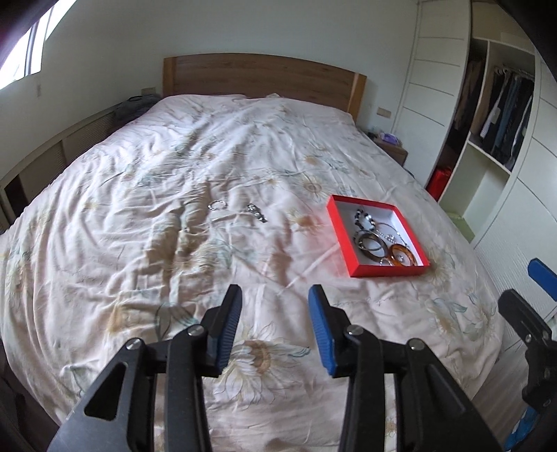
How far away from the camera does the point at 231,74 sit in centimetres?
145.5

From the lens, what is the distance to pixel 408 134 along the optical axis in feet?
5.413

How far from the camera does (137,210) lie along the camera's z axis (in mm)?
397

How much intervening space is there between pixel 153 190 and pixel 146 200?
4.6 cm

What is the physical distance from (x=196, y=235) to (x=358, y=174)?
59.0 cm

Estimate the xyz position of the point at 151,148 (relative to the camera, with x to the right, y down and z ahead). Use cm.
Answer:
(-49.3, -33.8, 69.4)

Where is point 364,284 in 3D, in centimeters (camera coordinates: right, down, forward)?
(16.1, 9.2, 35.9)

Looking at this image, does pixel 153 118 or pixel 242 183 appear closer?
pixel 242 183

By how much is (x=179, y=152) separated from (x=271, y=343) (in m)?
0.659

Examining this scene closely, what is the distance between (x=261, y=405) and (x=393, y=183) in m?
0.802

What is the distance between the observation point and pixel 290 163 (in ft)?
2.269

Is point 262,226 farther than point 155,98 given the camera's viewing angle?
No

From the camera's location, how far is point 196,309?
0.943ft

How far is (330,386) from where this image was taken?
0.228m

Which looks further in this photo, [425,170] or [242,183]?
[425,170]

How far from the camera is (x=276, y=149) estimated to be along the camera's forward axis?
77.1 cm

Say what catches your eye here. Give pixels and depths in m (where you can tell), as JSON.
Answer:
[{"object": "nightstand", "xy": [389, 148], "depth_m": 1.676}, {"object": "wooden headboard", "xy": [261, 76], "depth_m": 1.494}, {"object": "silver ring", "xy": [217, 205]}, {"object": "red box", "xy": [339, 229], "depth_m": 0.424}, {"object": "floral quilt", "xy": [195, 167], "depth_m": 0.591}]

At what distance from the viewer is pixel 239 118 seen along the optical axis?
3.511 feet
